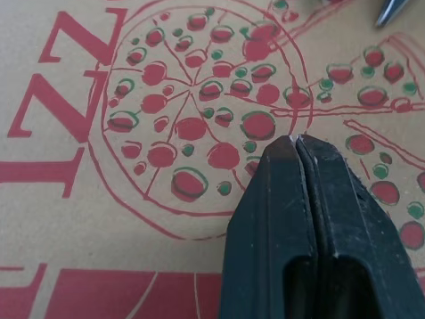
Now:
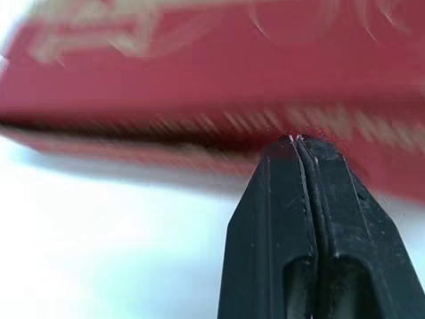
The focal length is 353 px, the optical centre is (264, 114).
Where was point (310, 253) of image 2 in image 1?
on the gripper
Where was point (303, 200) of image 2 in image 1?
on the gripper
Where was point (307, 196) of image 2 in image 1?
on the gripper
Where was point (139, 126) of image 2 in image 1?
out of view
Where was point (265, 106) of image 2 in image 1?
out of view
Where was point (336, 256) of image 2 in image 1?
on the gripper
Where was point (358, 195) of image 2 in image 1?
on the gripper
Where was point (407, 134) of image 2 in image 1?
out of view
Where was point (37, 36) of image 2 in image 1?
out of view
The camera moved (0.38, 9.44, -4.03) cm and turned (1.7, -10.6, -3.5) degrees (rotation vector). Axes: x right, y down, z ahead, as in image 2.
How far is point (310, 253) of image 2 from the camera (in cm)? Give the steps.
In image 1: it moves with the camera, so can't triangulate
Estimated depth: about 5.6 cm
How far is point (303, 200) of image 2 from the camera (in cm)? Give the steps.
In image 1: it moves with the camera, so can't triangulate
Estimated depth: about 6.5 cm
